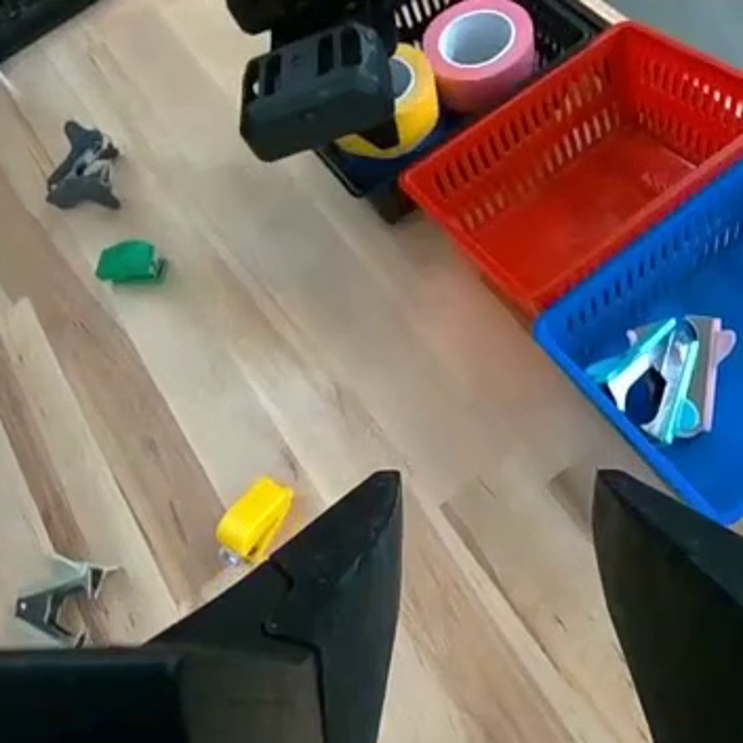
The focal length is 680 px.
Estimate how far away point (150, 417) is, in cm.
38.0
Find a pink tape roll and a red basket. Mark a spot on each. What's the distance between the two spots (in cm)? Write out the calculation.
Pink tape roll: pixel (478, 38), depth ~ 38.6 cm
Red basket: pixel (567, 171), depth ~ 38.8 cm
Offset across the image ~ 9.1 cm
Depth offset = 38.8 - 38.6 = 0.2 cm
Distance = sqrt(offset across the image**2 + depth offset**2) = sqrt(9.1**2 + 0.2**2) = 9.1 cm
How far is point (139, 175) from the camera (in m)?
0.453
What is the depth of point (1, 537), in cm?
36.7
